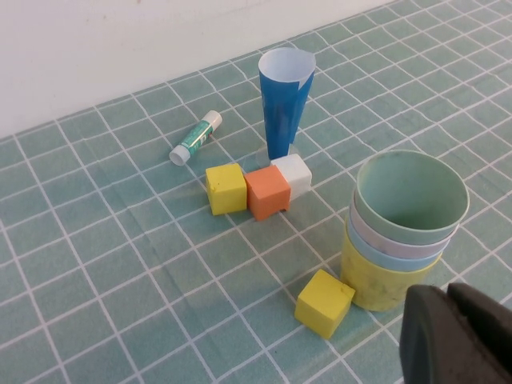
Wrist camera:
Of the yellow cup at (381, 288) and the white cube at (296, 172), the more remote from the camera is the white cube.
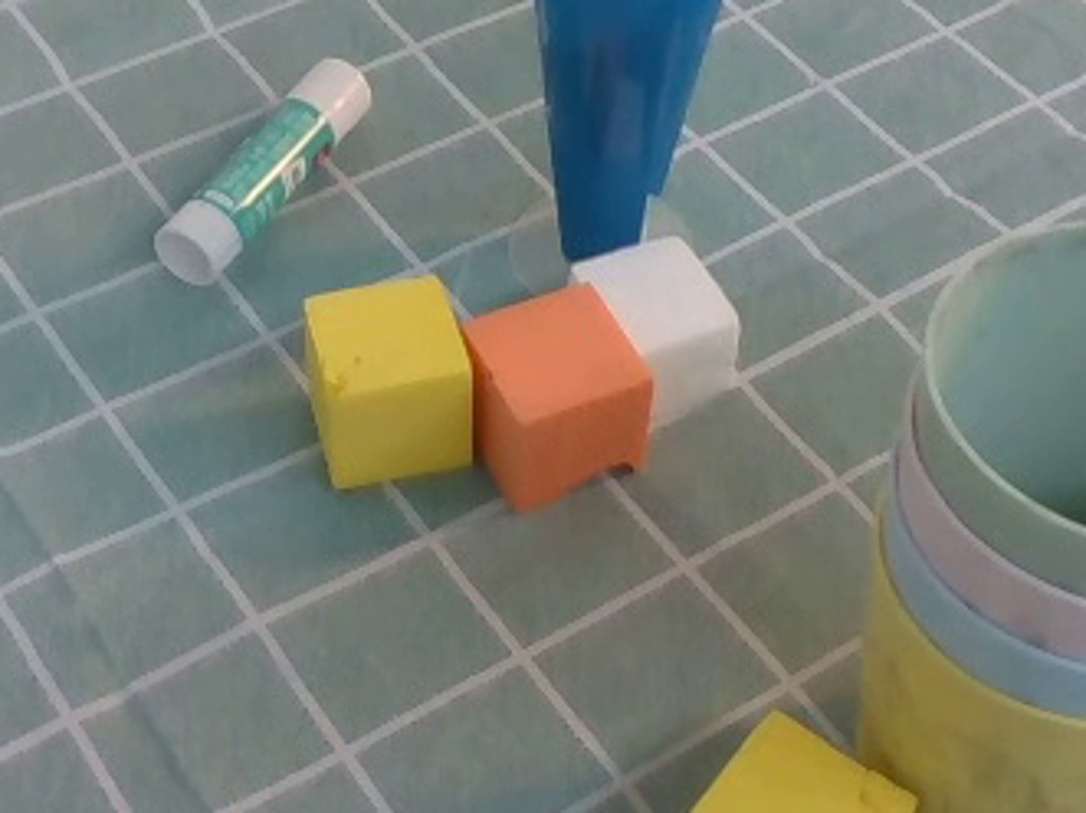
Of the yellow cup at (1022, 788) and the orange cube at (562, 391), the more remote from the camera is the orange cube.
